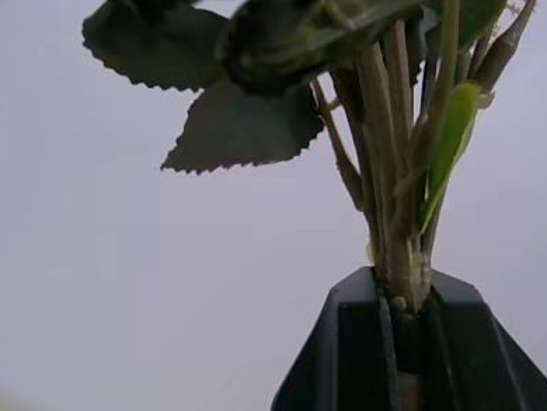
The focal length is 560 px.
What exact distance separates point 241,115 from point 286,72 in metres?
0.016

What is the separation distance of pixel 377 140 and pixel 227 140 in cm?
2.4

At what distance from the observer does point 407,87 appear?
0.252 ft

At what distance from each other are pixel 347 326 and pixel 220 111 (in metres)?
0.039

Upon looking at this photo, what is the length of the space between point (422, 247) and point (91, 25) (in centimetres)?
6.2

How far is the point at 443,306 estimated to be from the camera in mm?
76

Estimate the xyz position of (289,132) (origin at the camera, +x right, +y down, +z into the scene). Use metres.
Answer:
(0.003, -0.011, 0.087)

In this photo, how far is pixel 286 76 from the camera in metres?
0.074

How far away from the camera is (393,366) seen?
0.066 metres

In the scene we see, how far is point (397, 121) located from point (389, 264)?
0.021 metres

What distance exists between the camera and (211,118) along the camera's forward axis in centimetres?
9.0

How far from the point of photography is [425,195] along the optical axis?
79 millimetres

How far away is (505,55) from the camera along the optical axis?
3.54 inches

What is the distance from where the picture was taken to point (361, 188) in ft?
0.282

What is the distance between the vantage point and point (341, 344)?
0.230ft

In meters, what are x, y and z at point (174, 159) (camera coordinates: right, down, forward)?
(-0.016, -0.007, 0.094)

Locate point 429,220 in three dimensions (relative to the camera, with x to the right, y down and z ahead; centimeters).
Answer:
(2.3, 0.2, 8.0)
